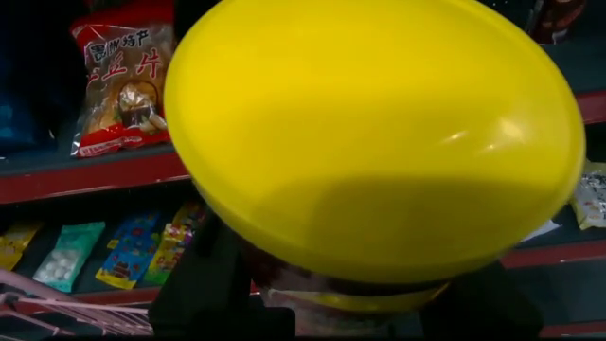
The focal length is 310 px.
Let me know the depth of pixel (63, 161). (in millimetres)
491 mm
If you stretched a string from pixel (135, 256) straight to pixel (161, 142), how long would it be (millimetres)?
485 mm
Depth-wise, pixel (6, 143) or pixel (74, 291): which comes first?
pixel (6, 143)
